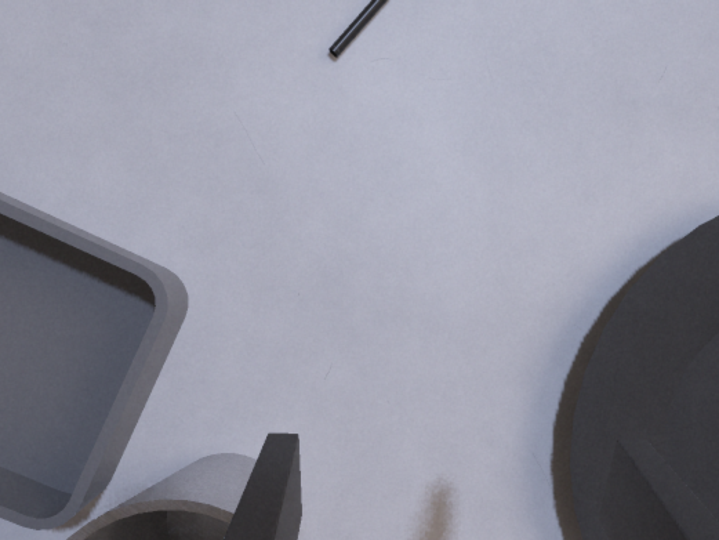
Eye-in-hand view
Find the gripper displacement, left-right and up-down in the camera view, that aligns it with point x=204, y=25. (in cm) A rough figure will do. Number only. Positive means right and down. -9, -11
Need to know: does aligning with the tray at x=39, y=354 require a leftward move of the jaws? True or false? true
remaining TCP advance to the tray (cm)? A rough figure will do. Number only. 9
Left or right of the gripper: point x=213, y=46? left
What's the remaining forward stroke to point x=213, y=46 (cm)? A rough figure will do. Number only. 14
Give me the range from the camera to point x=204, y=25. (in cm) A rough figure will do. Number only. 21
